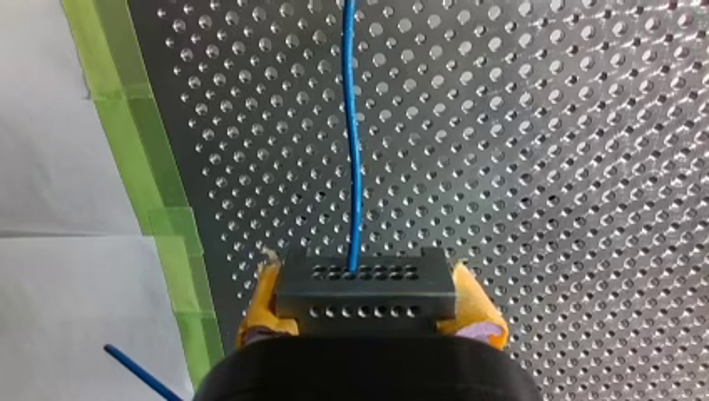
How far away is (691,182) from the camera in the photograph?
1.222 feet

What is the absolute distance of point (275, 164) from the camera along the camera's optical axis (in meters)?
0.40

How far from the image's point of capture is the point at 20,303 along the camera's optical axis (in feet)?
1.66

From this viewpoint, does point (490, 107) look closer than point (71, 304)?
Yes

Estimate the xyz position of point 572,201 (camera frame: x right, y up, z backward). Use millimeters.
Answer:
(166, 10, -388)

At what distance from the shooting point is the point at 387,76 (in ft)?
1.19

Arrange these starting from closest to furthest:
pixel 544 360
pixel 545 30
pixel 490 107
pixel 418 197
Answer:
pixel 545 30, pixel 490 107, pixel 418 197, pixel 544 360

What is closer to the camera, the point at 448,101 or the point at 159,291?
the point at 448,101

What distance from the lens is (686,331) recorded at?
1.402 feet

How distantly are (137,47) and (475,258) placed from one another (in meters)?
0.31

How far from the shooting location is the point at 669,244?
0.40 m

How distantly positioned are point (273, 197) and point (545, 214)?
218 mm

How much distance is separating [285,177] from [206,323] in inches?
6.82

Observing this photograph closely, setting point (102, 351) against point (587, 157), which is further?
point (102, 351)

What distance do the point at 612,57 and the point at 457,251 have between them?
0.591 feet

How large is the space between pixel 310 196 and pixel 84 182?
193 mm

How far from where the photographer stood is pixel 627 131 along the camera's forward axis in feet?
1.19

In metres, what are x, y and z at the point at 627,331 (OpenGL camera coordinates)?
(0.232, -0.100, -0.433)

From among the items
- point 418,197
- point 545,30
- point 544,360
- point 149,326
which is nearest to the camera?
point 545,30

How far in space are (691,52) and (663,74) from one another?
0.02m

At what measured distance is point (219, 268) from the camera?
44.9cm

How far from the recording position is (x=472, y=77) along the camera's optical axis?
356 mm

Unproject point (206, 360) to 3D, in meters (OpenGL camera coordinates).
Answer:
(-0.148, -0.143, -0.497)
